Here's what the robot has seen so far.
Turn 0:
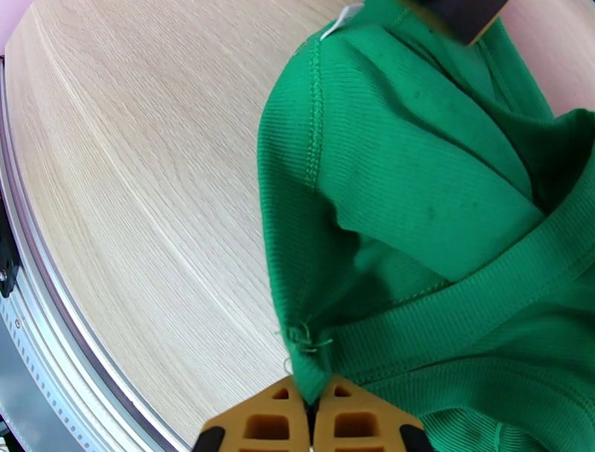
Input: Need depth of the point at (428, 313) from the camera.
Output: Around 4.5 inches.
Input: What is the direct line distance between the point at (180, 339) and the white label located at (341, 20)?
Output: Around 7.0 inches.
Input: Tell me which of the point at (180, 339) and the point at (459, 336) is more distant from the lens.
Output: The point at (180, 339).
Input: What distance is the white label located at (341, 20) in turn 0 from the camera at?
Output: Around 4.5 inches.
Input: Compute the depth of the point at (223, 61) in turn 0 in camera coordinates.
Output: Around 5.3 inches.
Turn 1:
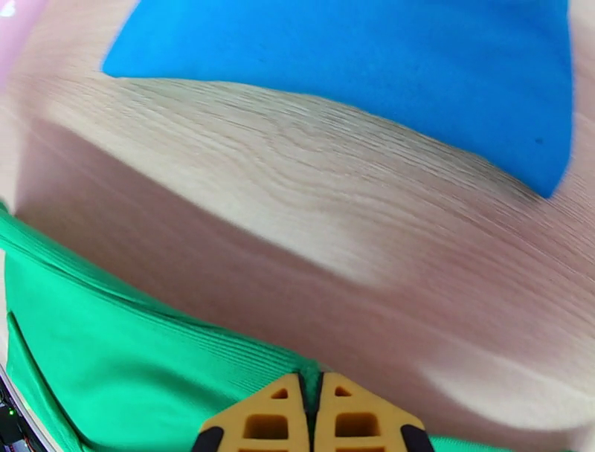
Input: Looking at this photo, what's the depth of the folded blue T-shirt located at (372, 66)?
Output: Around 3.6 inches.
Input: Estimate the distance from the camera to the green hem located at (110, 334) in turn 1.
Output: Around 5.7 inches.
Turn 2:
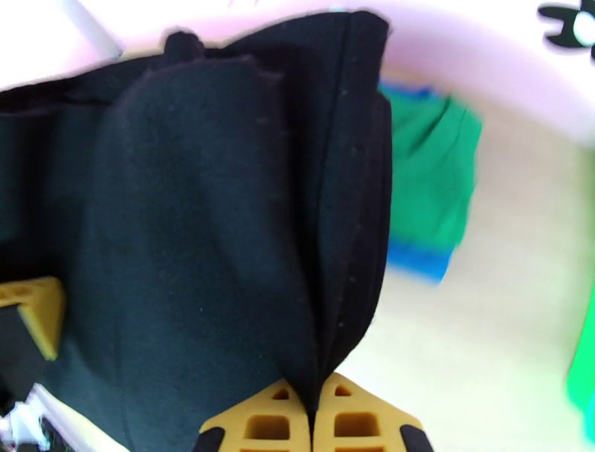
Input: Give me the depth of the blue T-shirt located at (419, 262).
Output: Around 11.0 inches.
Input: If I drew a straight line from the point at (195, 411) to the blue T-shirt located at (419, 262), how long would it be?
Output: Around 9.2 inches.
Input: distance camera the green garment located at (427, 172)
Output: Around 10.3 inches.
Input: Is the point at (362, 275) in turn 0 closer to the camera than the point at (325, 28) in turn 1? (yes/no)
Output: No.
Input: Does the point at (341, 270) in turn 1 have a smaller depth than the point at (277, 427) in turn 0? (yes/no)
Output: No.
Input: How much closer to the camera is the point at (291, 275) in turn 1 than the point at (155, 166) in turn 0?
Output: 0.9 inches.
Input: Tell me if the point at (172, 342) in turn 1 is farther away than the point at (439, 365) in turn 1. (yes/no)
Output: Yes.
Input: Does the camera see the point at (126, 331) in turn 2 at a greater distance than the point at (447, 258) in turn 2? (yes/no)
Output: No.
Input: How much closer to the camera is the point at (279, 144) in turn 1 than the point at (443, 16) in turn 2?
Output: 4.9 inches.
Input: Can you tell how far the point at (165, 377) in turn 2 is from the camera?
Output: Around 4.4 inches.
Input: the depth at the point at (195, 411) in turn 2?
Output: Around 4.3 inches.
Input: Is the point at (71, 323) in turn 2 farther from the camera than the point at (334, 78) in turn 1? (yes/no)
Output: Yes.
